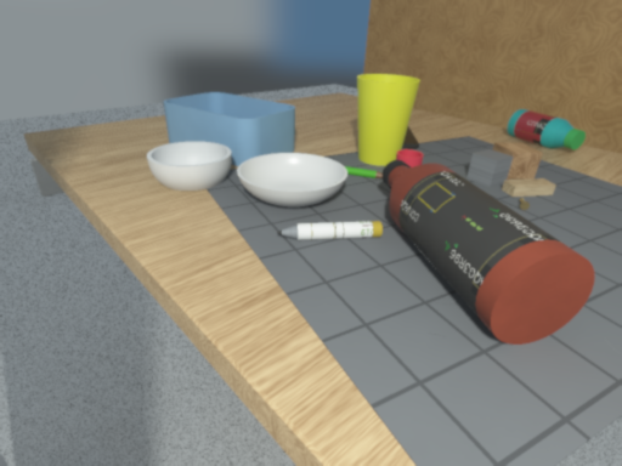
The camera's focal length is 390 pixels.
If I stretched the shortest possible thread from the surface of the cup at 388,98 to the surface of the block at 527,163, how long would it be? Approximately 119 millimeters.
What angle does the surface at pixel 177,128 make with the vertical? Approximately 0°.
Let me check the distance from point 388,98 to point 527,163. Approximately 198 millimeters.
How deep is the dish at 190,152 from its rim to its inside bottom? Approximately 30 millimeters.
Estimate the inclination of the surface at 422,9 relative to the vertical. Approximately 0°.
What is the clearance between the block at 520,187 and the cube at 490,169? Approximately 13 millimeters.
